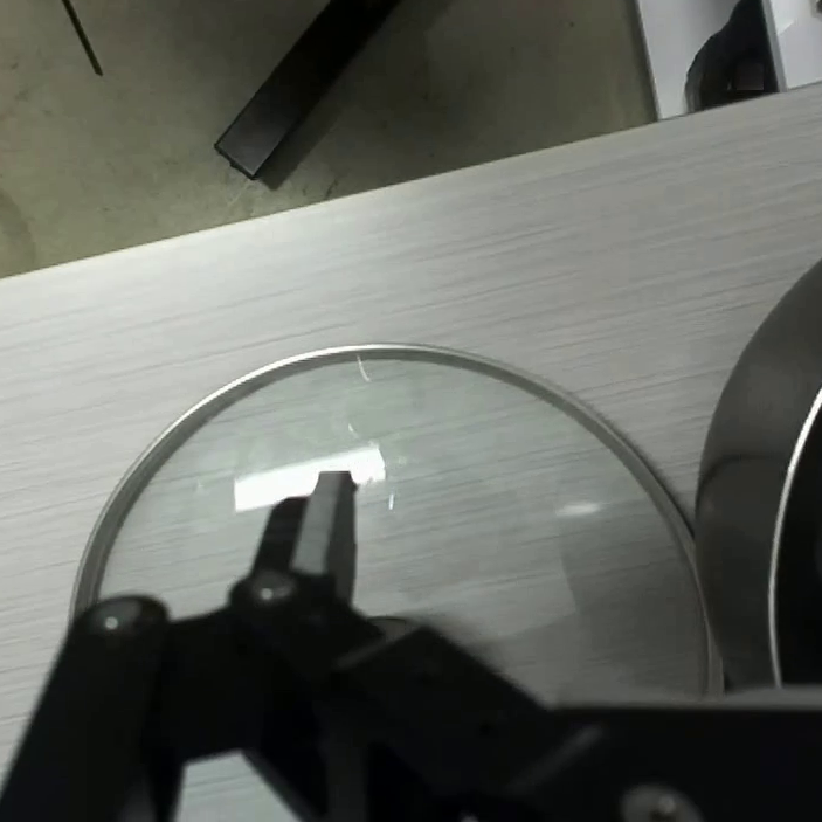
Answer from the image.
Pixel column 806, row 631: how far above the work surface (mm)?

Approx. 47 mm.

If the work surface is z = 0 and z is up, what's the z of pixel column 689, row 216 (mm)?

Approx. 0 mm.

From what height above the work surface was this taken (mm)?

Approx. 320 mm.

